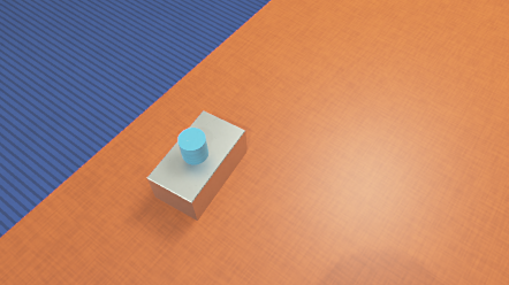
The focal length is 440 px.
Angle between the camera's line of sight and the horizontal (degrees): 56
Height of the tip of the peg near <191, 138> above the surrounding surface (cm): 1.9
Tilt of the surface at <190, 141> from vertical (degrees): 90
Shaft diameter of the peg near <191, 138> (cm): 2.0
